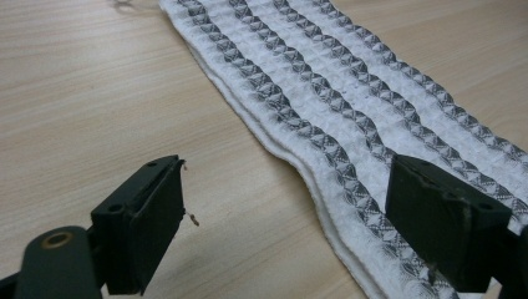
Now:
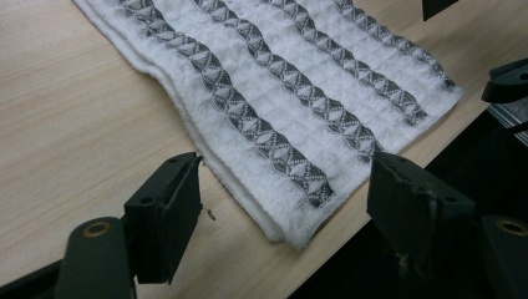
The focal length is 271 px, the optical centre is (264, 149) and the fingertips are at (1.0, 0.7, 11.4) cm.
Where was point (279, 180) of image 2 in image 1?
[409, 282]
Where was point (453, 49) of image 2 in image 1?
out of view
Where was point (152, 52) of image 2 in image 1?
[286, 139]
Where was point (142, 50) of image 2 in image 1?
[276, 135]
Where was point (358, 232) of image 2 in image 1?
out of view
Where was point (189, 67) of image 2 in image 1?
[324, 160]
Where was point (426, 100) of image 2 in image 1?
out of view
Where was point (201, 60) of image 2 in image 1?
[332, 153]
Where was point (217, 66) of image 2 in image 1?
[345, 159]
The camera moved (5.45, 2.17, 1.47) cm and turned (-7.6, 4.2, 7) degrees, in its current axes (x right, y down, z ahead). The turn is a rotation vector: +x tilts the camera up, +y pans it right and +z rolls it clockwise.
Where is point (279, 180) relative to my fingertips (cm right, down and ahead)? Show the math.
Match in image 1: (409, 282)
Lens distortion: small
Without the rotation = (409, 282) rotated by (7.6, -4.2, -7) degrees = (390, 221)
Disparity in x = 390 - 279 = 111 px
Pixels from centre = 390 - 264 = 126 px
Depth = (focal length * move right - pixels from centre * move ahead) / disparity = (271 * 5.45 - 126 * 1.47) / 111 = (1476.95 - 185.22) / 111 = 1291.73 / 111 = 11.6 cm
Right of the camera = (x - centre x) * depth / focal length = (279 - 264) * 11.6 / 271 = 0.6 cm
Down from the camera = (y - centre y) * depth / focal length = (180 - 149) * 11.6 / 271 = 1.3 cm
From the fingertips = (right, down, depth) - fingertips = (0.6, 1.3, 11.6) - (1.0, 0.7, 11.4) = (-0.4, 0.6, 0.2) cm
Between the fingers? yes
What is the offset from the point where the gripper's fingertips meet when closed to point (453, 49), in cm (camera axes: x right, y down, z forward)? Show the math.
Match in image 1: out of view, so can't triangulate
Depth: about 18.4 cm
Right of the camera: about 13.0 cm
Down from the camera: about -6.9 cm
From the fingertips = (right, down, depth) - fingertips = (13.0, -6.9, 18.4) - (1.0, 0.7, 11.4) = (12.0, -7.6, 7.0) cm
Between the fingers? no
